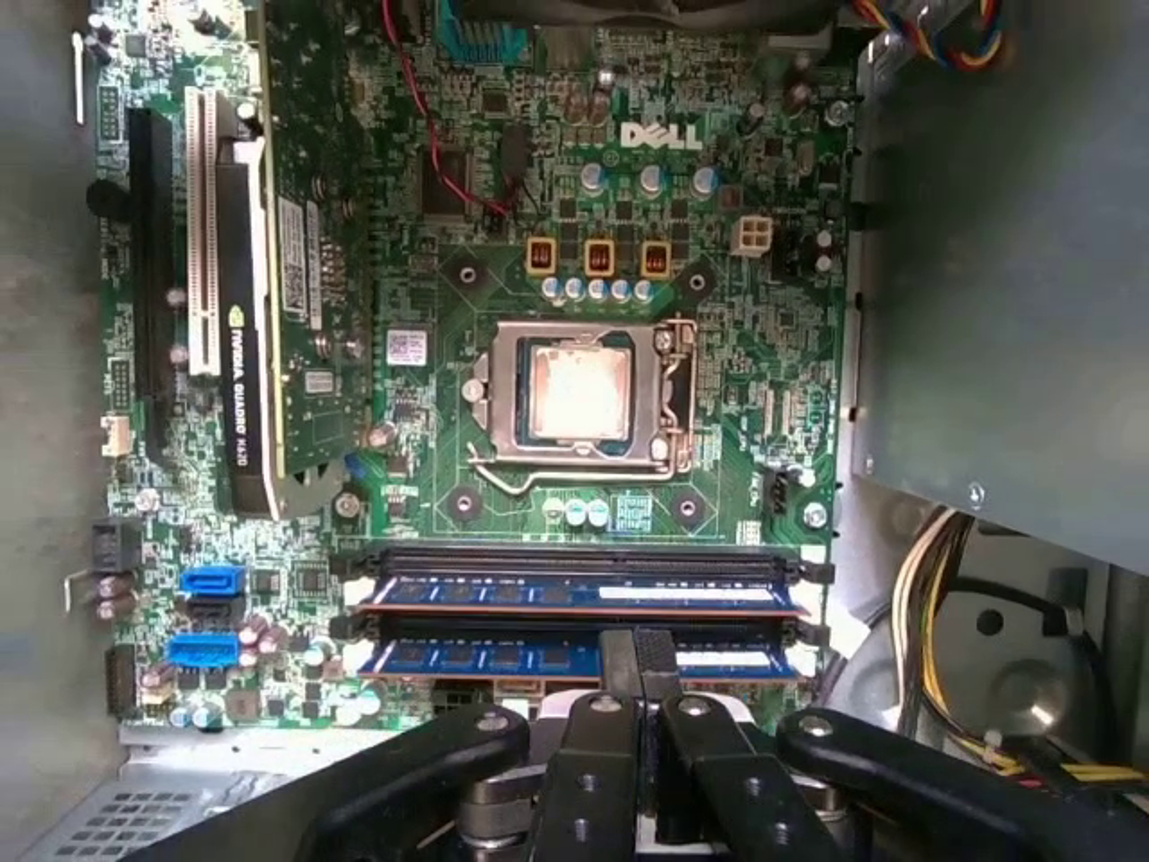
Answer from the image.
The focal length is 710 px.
Operator: Not the length, the width: how wide is the CPU socket seen at (x=580, y=399)?
Robot: 2.8 inches
